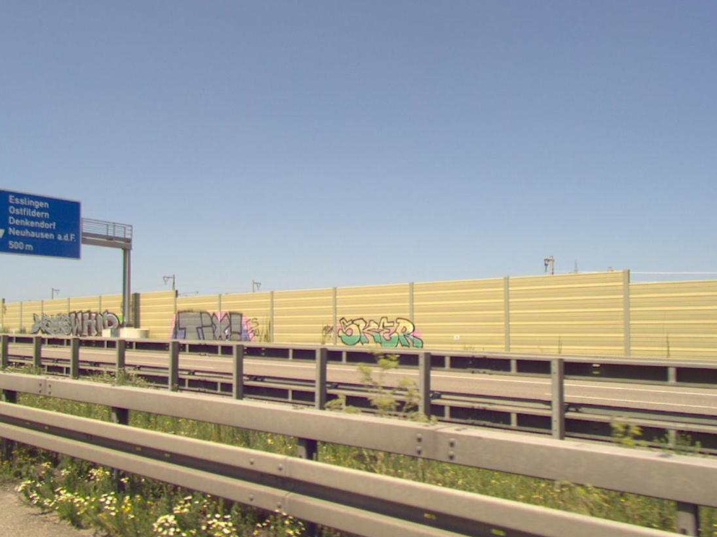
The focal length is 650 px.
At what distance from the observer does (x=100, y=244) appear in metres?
45.4

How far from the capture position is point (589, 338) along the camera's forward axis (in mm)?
27085

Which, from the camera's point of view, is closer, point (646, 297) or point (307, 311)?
point (646, 297)

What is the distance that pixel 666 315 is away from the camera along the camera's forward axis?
2543cm

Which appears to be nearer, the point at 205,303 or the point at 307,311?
the point at 307,311

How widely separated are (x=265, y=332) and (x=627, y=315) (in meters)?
20.5

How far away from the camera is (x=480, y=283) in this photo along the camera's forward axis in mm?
30211

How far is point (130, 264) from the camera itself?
4708 centimetres

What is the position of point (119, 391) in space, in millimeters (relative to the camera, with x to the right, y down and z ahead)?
(-4861, 2440, 12818)

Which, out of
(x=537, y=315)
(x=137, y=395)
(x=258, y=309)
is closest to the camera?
(x=137, y=395)

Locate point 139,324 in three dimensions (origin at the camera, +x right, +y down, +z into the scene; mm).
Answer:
(-16402, 4054, 47499)

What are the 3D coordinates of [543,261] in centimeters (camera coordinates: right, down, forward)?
(1284, -45, 4640)

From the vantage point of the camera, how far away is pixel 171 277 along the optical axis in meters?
75.1

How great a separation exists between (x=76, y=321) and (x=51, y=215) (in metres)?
13.6

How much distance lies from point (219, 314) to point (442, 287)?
1667cm

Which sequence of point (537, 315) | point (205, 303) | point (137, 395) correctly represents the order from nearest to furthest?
point (137, 395) < point (537, 315) < point (205, 303)

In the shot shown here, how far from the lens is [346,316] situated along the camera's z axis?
114ft

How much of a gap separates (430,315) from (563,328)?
21.1 ft

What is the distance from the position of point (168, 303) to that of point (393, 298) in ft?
64.2

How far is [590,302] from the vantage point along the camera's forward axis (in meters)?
27.2

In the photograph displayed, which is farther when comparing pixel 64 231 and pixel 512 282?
pixel 64 231

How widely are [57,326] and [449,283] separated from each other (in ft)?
128

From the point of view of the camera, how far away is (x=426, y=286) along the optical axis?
32.0 metres
